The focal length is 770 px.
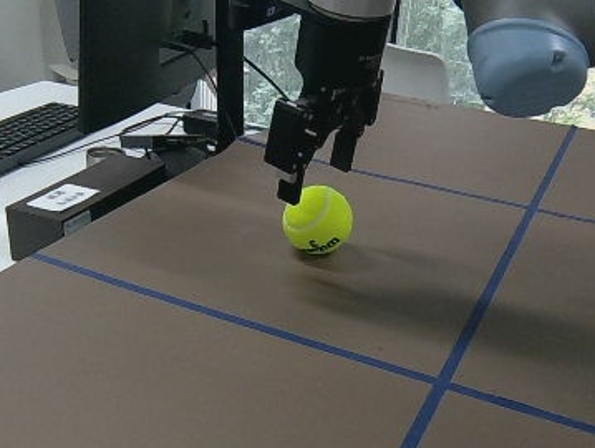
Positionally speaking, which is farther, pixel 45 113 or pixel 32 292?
pixel 45 113

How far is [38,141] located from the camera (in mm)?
1243

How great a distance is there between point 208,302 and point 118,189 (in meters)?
0.356

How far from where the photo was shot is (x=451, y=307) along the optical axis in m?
0.683

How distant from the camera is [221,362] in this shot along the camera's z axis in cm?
58.3

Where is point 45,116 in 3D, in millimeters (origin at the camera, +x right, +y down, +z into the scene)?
(-442, -187, 1367)

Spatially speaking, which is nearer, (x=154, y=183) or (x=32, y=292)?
(x=32, y=292)

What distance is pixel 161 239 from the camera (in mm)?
770

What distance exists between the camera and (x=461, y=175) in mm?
995

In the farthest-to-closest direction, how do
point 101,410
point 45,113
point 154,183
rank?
1. point 45,113
2. point 154,183
3. point 101,410

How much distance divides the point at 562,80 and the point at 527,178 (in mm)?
498

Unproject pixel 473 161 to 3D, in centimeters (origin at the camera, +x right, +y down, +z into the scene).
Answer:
(23.8, -8.4, 104.5)

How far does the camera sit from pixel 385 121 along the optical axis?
3.889 feet

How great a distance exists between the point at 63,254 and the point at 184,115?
0.724 m

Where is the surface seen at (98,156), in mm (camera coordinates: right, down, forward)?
(-293, -98, 1143)

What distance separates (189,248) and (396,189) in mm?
294

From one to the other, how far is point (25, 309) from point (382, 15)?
0.371 meters

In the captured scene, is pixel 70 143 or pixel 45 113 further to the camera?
pixel 45 113

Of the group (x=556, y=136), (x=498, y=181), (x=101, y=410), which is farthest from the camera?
(x=556, y=136)

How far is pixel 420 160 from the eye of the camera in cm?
103.7

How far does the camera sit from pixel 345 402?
548 mm

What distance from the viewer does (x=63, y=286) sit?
672 mm

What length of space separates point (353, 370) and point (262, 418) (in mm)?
93
